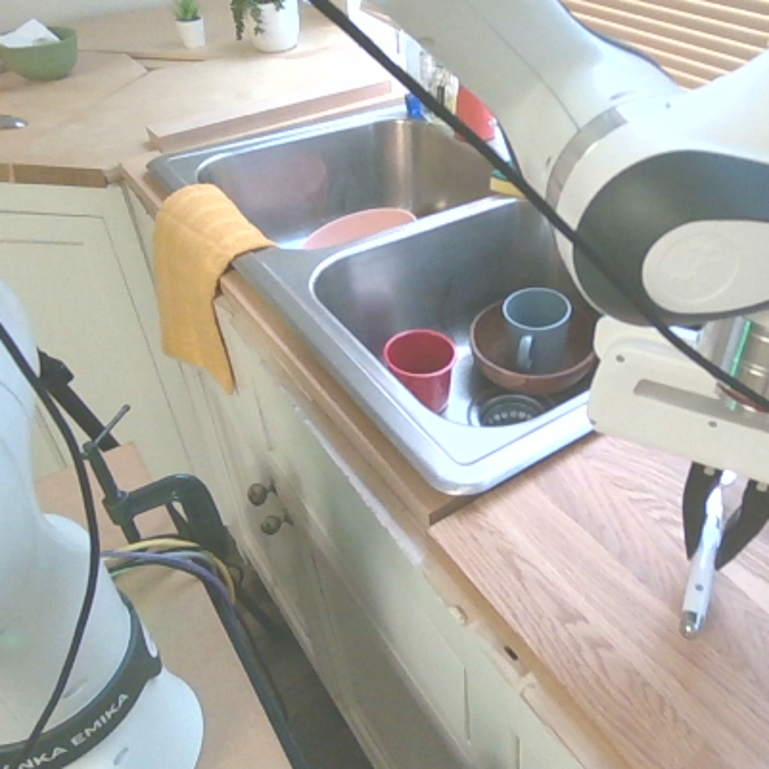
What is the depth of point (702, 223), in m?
0.297
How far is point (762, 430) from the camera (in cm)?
42.8
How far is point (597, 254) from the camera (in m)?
0.311
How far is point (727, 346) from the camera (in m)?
0.387
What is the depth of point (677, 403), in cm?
44.4
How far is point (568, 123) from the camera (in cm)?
35.0
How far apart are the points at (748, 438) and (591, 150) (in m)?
0.208
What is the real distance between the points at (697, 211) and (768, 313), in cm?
9.5
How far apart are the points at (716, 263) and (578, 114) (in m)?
0.098
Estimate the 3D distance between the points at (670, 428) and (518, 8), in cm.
25.0
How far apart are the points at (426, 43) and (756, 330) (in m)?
0.212
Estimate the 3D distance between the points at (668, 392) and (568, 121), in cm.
17.6
